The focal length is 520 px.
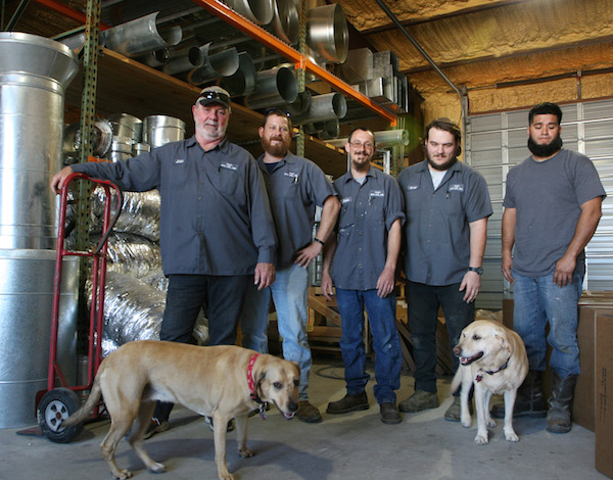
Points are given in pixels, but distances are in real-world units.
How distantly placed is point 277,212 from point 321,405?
4.47 ft

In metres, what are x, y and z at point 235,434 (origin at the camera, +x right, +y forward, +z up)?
(-0.39, 2.82, -1.06)

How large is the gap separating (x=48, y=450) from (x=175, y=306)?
2.93 ft

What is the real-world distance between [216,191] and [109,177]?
56cm

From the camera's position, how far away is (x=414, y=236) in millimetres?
3342

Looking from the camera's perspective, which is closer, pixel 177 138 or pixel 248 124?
pixel 177 138

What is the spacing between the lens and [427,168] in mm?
3387

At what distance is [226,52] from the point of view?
157 inches

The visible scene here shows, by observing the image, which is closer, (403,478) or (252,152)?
(403,478)

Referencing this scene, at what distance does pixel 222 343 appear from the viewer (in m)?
2.77

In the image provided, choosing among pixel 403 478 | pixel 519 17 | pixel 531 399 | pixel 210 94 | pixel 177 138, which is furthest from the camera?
pixel 519 17

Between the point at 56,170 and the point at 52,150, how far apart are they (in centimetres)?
11

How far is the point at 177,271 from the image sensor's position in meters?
2.69

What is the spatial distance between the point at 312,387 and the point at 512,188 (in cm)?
212

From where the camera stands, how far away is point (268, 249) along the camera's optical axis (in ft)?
9.21

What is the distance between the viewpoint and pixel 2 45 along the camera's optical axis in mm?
2871

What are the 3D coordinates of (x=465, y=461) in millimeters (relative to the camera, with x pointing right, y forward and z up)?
(757, 2461, -1054)

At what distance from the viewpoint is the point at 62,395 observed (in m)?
2.54

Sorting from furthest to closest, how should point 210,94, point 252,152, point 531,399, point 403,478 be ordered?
point 252,152 → point 531,399 → point 210,94 → point 403,478

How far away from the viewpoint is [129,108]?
4.68 m

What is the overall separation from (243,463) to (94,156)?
2.29 metres

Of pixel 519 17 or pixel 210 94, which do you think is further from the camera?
pixel 519 17

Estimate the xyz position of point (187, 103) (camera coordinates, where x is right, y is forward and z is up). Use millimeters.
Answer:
(-1022, 4438, 1171)
